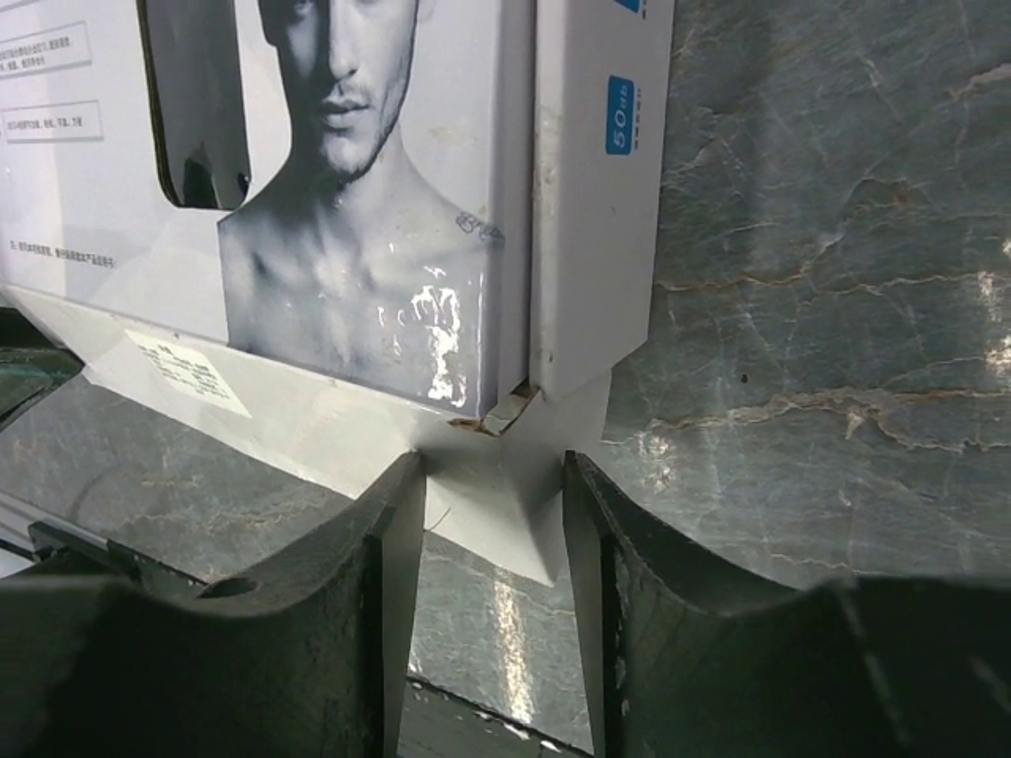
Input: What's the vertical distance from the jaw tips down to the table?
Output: I'd estimate 2.3 in.
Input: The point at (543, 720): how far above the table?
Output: It's 0.0 in up.
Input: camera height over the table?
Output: It's 6.6 in up.
